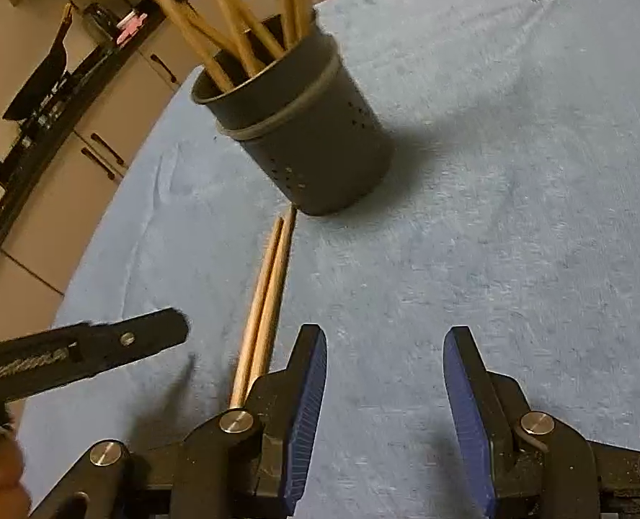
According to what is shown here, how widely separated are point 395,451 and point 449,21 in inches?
12.75

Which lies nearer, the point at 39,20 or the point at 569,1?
the point at 569,1

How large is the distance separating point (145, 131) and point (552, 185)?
4.268ft

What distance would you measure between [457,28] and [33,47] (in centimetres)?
179.1

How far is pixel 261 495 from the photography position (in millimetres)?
69

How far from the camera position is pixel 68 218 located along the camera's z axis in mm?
1012

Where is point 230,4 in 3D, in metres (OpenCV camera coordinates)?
(-0.056, -0.145, 0.224)

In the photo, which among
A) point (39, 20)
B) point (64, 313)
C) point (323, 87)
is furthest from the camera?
point (39, 20)

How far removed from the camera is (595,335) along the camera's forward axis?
0.464 feet

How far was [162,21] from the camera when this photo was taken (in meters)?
1.326

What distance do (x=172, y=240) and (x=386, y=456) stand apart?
10.34 inches

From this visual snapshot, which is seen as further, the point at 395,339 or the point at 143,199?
the point at 143,199

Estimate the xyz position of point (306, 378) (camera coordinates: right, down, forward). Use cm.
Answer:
(-0.4, 2.8, 10.1)

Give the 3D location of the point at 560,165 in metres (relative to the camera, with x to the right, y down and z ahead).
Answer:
(0.116, -0.045, 0.189)

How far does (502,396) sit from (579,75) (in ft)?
0.708

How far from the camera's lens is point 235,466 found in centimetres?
7.5

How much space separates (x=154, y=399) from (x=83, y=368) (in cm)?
11.4

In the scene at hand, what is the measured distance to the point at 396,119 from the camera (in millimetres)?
281

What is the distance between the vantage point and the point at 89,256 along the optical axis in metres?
0.463

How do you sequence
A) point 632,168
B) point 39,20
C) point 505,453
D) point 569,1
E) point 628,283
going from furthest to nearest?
point 39,20 > point 569,1 > point 632,168 > point 628,283 > point 505,453

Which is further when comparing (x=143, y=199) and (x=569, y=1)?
(x=143, y=199)

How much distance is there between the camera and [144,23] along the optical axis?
129.9cm

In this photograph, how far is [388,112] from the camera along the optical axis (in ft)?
0.952
